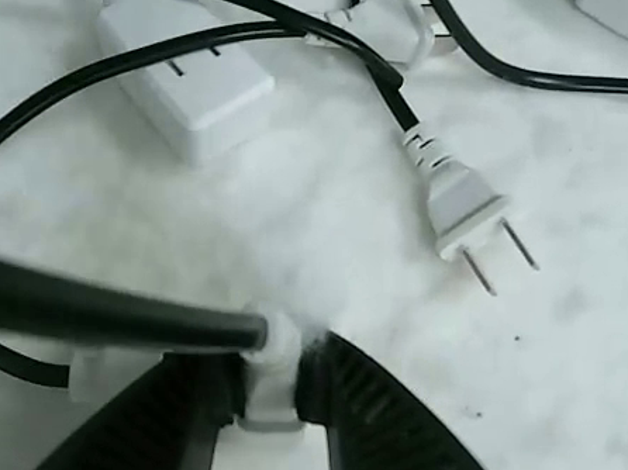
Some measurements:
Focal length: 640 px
(1) Tell me the distance between the camera and the white socket block seen at 192,71. Report lengths in millimeters.
Solution: 152 mm.
(2) Determine whether pixel 600,137 or pixel 454,441 is closer to the camera.
Solution: Pixel 454,441.
(3) Give the 3D distance separating the white socket block seen at 192,71 and the loose two-prong plug seen at 465,211. Report lengths in millimeters.
Solution: 73 mm.
(4) Between pixel 248,220 and pixel 318,360, which is at greater depth?
Solution: Pixel 248,220.
(5) The loose two-prong plug seen at 465,211 is less than 77 mm from camera, true? (Y/N)
Solution: N.
(6) how far between pixel 454,441 and pixel 600,137
Report lengths in millimeters.
Solution: 103 mm.
